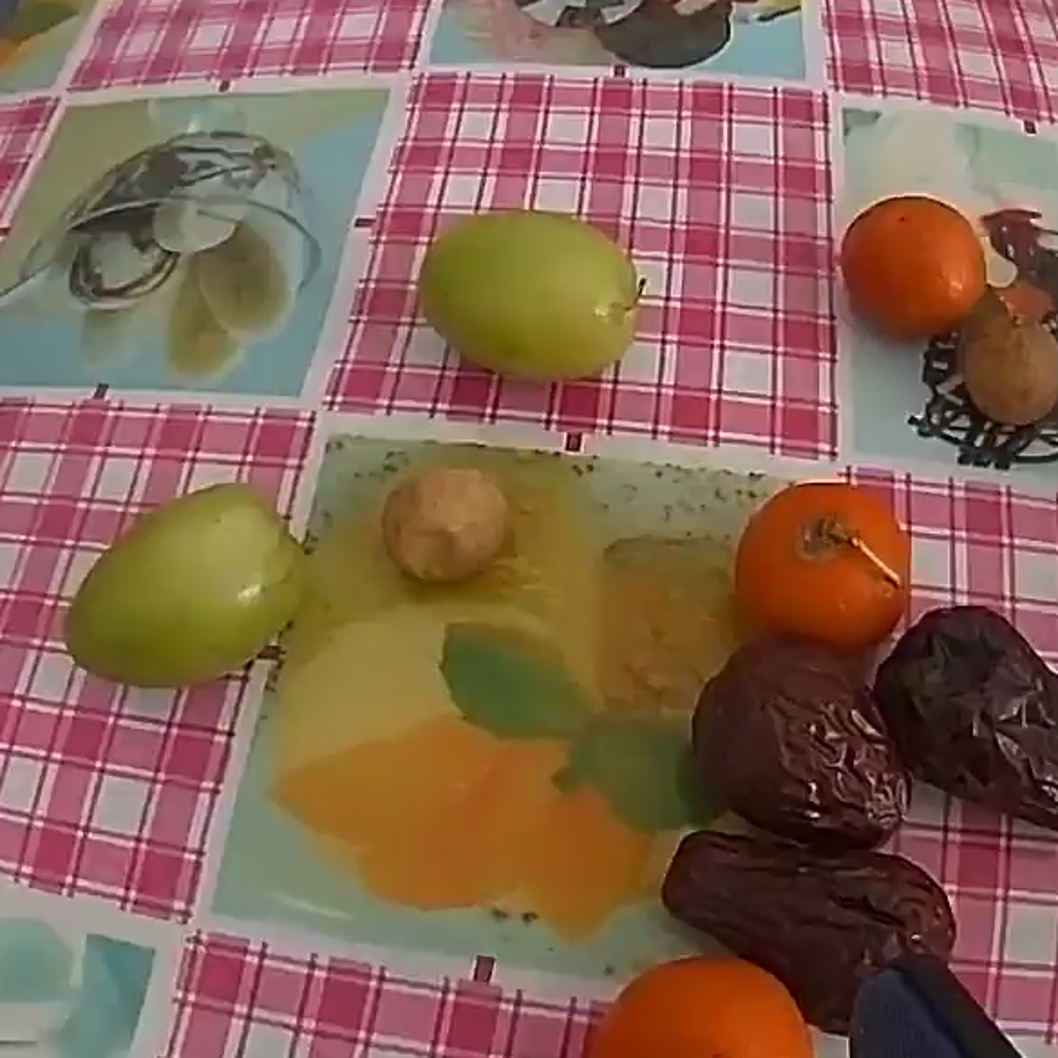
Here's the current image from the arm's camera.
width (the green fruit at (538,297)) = 1.9 inches
